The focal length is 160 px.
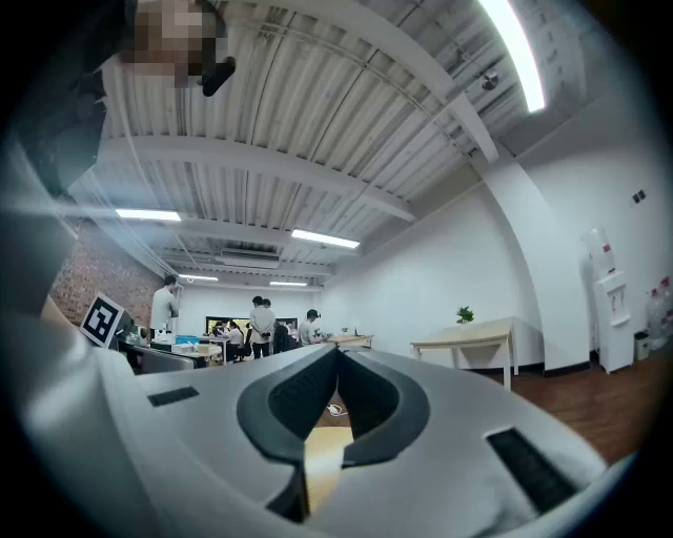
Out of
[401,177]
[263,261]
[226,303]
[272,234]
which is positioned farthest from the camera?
[226,303]

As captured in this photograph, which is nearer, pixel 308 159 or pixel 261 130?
pixel 261 130

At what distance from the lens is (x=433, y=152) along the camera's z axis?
65.21 inches

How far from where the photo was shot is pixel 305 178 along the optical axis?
169.8cm

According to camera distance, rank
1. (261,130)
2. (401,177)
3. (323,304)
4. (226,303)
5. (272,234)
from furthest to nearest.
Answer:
(323,304) → (226,303) → (272,234) → (401,177) → (261,130)

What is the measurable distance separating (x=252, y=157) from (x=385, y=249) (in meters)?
2.828

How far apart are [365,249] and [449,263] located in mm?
1994

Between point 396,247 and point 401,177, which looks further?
point 396,247

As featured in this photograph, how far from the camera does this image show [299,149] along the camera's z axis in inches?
62.83

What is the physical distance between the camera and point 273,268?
441.5 centimetres

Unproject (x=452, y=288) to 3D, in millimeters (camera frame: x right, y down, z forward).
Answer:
(1689, 320, 2038)

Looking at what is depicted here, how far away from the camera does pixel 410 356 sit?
253.6 centimetres

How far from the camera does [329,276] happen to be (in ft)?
17.906

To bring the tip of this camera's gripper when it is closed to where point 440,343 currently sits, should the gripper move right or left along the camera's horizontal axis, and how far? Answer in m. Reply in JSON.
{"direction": "right", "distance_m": 0.955}

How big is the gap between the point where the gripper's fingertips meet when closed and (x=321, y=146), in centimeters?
208.9

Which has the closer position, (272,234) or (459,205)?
(459,205)

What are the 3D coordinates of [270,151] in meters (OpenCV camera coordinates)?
(-0.765, -1.315, 1.510)

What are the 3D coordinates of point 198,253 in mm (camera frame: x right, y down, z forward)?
(-3602, -336, 3338)

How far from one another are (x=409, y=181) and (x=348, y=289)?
121.94 inches

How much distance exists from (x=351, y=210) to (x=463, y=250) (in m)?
1.930

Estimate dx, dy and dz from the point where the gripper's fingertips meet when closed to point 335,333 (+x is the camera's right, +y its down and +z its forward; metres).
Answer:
(-0.050, 2.094, 4.772)

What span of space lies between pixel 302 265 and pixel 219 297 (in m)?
2.889

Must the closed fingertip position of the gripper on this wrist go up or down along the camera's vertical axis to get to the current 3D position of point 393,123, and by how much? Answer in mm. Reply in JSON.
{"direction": "up", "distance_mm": 1628}

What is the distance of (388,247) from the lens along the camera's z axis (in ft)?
10.577

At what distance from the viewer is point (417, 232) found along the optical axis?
2.613 m

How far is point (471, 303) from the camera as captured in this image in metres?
1.771

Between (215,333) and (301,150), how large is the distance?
185.29 inches
